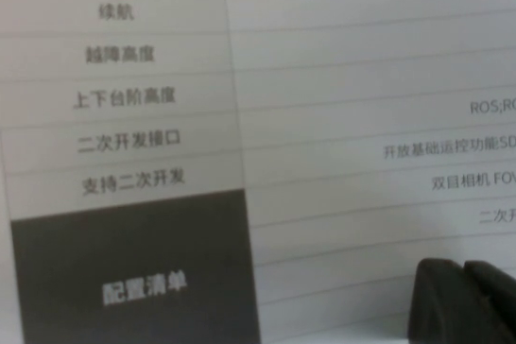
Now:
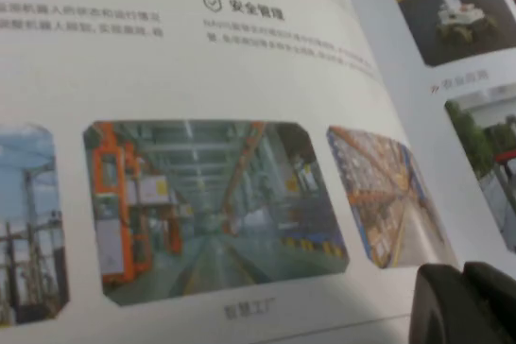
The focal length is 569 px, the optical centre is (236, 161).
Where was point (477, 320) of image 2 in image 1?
on the gripper
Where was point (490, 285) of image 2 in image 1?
on the gripper
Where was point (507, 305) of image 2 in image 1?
on the gripper
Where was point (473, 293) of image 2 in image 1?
on the gripper
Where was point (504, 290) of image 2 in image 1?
on the gripper
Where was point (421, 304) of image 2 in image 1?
on the gripper
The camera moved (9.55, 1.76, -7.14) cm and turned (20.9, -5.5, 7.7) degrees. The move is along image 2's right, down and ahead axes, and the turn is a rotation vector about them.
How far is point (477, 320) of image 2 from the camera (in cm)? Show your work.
Same point in image 1: it moves with the camera, so can't triangulate
Estimated depth ≈ 8.6 cm
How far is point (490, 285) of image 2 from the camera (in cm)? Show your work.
Same point in image 1: it moves with the camera, so can't triangulate
Estimated depth ≈ 9.8 cm
